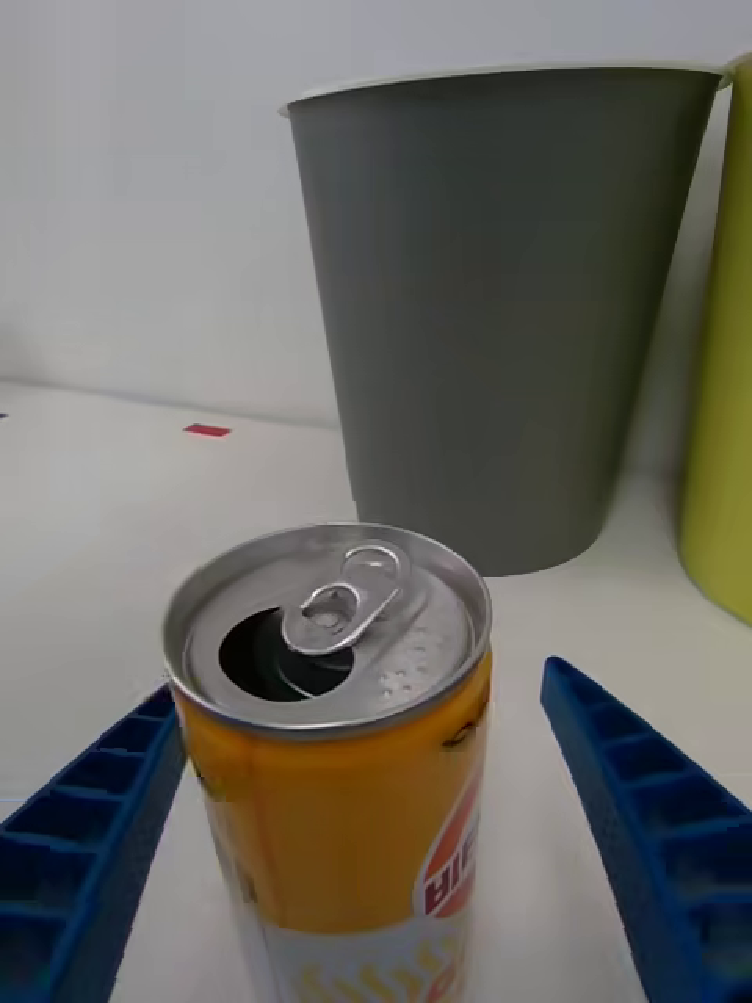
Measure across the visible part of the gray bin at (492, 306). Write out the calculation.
Actual span ≈ 23.0 cm
Edges: (501, 70), (549, 566)
Span in the image = √((549 - 501)² + (566 - 70)²) = 498 px
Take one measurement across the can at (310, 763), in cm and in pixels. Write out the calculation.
Actual span ≈ 4.5 cm
Edges: (191, 763), (484, 763)
Span in the image = 484 - 191 = 293 px
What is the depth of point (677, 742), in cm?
23.2
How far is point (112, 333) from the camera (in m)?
0.623
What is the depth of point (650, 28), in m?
0.340
